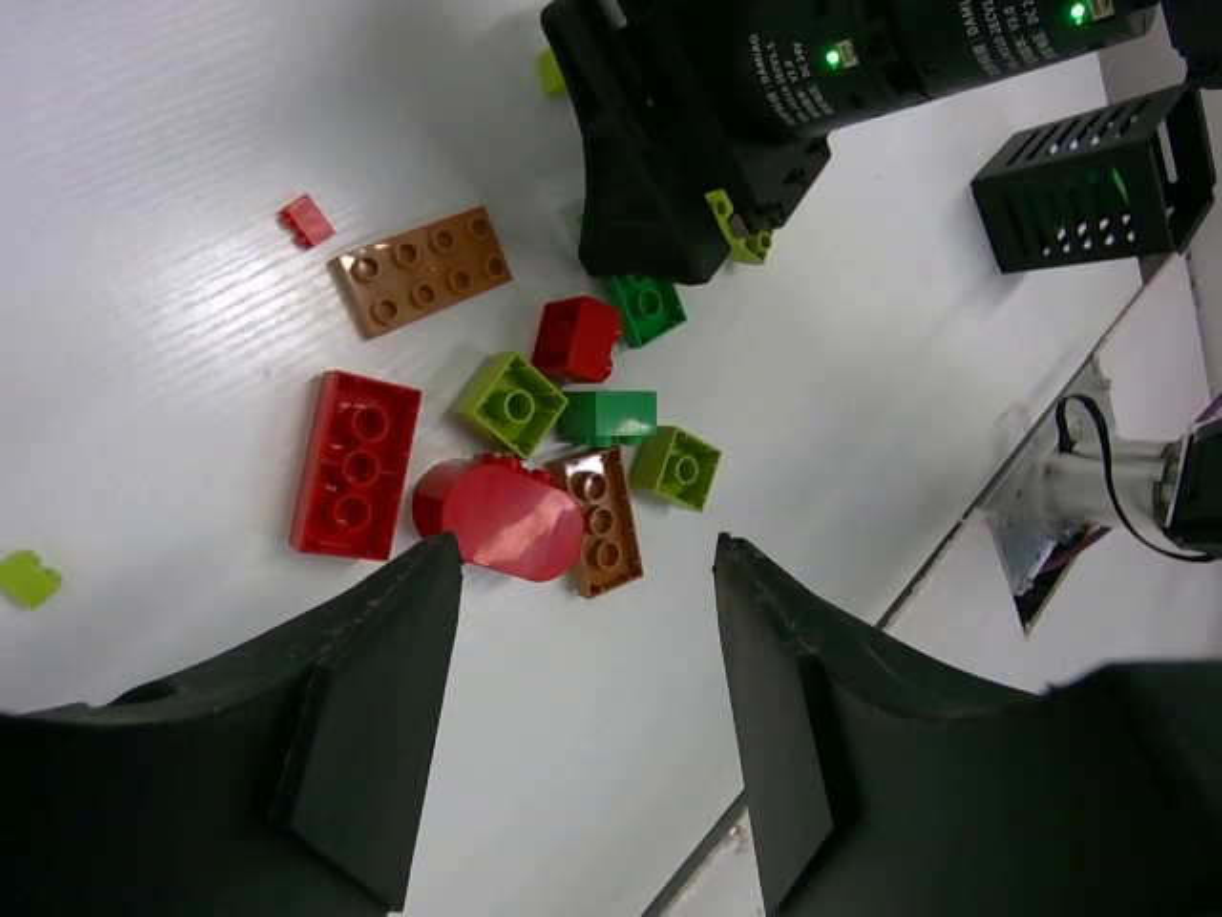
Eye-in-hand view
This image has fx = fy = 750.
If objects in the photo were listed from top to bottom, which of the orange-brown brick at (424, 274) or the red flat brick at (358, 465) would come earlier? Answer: The orange-brown brick.
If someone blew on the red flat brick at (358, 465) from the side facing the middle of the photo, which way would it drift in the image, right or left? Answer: Left.
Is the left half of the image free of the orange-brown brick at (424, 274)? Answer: No.
